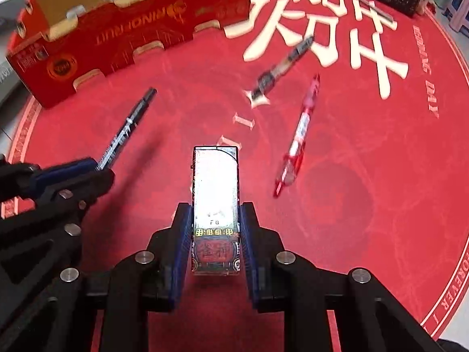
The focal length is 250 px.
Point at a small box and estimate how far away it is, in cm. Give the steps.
Position in the image: (215, 188)
Edge pixels: (215, 145), (215, 275)
Size in the image = 275 - 145 = 130 px
Physical size: about 6.6 cm
Distance = focal length * physical size / size in the image = 250 * 6.6 / 130 = 12.7 cm
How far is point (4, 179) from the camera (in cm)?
9.7
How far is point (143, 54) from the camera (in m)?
0.270
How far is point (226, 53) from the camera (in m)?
0.270
